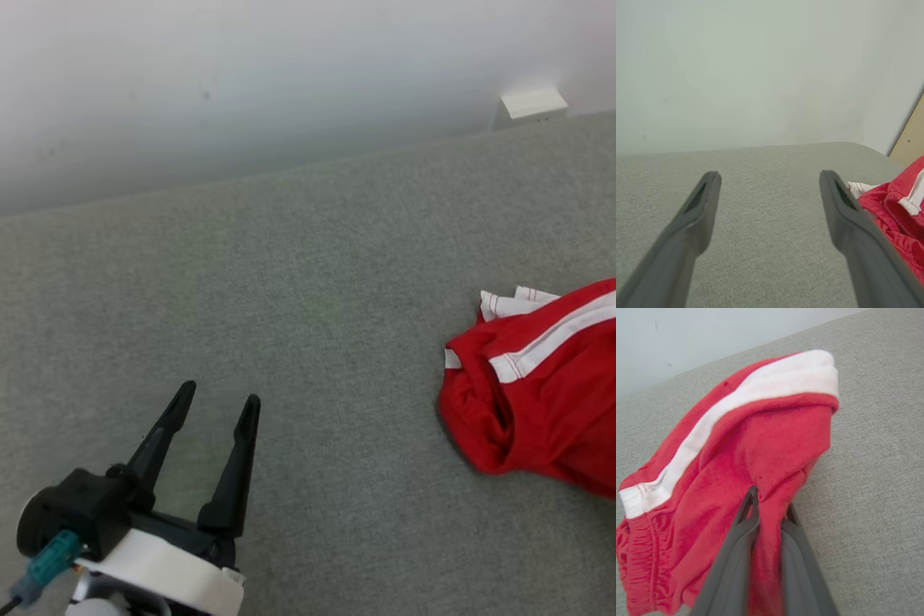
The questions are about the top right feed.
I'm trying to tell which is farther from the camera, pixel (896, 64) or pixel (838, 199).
Pixel (896, 64).
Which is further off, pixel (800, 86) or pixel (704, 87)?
Pixel (800, 86).
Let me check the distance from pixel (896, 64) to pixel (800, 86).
53.4 centimetres.
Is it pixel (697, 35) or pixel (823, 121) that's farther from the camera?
Pixel (823, 121).
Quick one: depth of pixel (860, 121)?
108.8 centimetres.
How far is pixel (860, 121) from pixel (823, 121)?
25.3 centimetres.
